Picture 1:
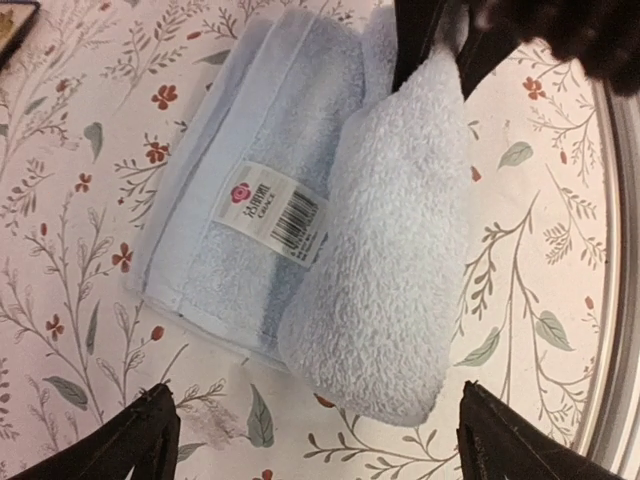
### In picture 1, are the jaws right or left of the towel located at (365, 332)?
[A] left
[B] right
A

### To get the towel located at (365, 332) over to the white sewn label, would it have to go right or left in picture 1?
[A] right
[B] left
B

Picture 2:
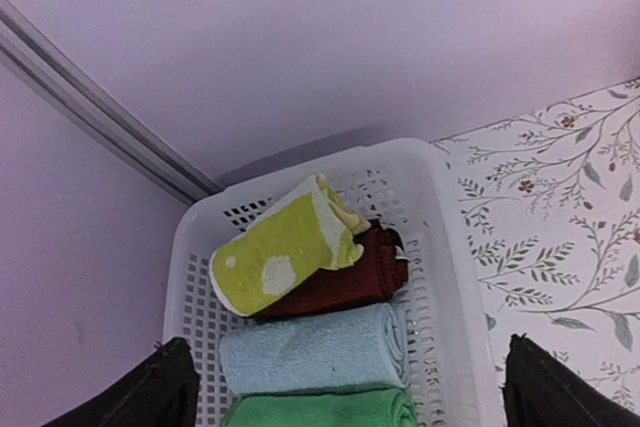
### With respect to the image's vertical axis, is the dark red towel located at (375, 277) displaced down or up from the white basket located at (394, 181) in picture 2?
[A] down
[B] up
A

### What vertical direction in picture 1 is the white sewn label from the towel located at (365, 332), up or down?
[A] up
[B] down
A

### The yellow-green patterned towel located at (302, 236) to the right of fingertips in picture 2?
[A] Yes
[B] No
B

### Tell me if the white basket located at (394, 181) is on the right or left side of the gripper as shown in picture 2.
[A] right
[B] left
A

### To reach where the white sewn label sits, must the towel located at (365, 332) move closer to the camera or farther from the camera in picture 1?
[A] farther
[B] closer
A

